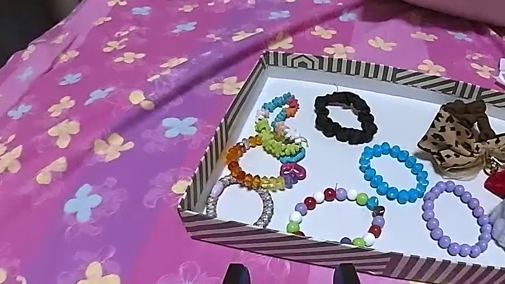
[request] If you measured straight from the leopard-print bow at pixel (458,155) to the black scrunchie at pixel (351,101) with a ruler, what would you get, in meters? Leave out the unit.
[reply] 0.124
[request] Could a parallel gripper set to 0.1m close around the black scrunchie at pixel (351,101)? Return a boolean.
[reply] true
